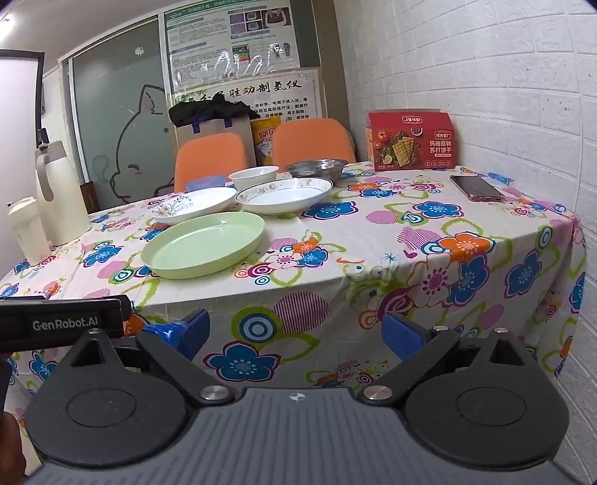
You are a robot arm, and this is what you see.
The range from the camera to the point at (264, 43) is 1.32 m.
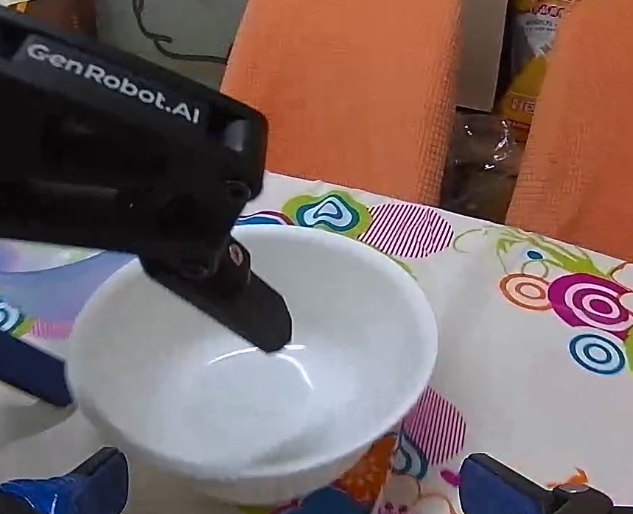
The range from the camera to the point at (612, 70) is 0.59 m.
